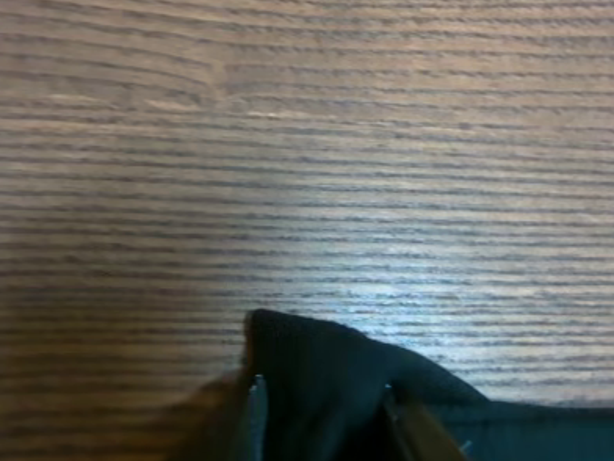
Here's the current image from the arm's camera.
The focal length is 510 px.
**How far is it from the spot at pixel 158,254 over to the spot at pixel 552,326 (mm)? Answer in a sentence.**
The direct distance between the spot at pixel 158,254 and the spot at pixel 552,326 works out to 89 mm.

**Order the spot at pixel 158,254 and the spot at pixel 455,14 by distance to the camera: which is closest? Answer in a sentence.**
Measured from the camera, the closer of the spot at pixel 158,254 and the spot at pixel 455,14 is the spot at pixel 158,254.

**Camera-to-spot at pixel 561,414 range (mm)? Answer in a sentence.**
The distance between the camera and the spot at pixel 561,414 comes out to 110 mm.

